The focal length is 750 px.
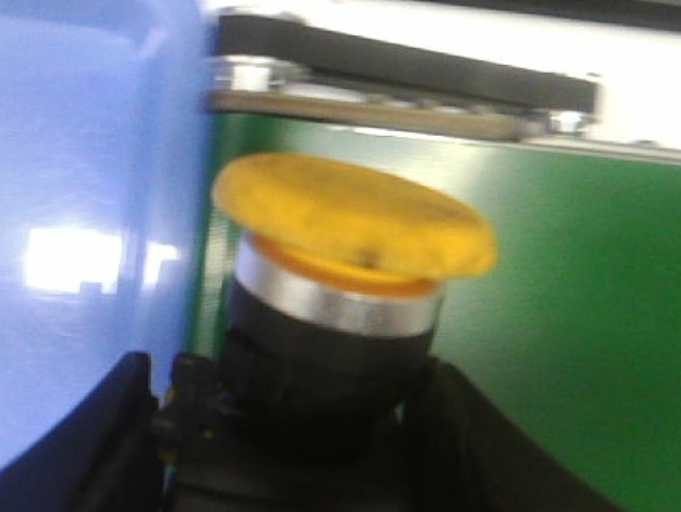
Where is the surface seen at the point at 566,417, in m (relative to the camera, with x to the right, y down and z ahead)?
(0.061, 0.044, 0.213)

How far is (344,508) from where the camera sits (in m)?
0.105

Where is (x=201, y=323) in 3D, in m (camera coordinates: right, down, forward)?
(-0.038, 0.018, 0.202)

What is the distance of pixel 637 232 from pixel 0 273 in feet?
0.662

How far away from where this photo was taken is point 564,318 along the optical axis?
0.211 metres

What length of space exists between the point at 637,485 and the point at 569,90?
115 millimetres

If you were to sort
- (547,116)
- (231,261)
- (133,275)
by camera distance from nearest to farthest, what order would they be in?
(231,261) < (547,116) < (133,275)

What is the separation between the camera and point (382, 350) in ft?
0.343

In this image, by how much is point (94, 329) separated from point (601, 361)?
163 mm

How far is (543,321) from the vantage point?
8.27 inches

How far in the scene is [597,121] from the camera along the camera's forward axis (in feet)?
0.816

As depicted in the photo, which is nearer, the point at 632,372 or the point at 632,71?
the point at 632,372

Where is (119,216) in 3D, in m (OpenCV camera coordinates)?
(-0.077, -0.014, 0.258)

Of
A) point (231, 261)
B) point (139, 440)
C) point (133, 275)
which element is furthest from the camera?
point (133, 275)

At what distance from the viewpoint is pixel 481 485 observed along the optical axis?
0.089m

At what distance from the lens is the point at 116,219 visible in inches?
10.16

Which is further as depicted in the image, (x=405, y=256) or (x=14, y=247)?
(x=14, y=247)

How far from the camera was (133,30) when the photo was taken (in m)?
0.248

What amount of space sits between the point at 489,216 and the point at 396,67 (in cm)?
4.8

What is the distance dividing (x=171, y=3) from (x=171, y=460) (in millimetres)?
166

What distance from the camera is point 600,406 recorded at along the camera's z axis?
214 mm

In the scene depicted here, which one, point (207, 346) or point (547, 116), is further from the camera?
point (547, 116)
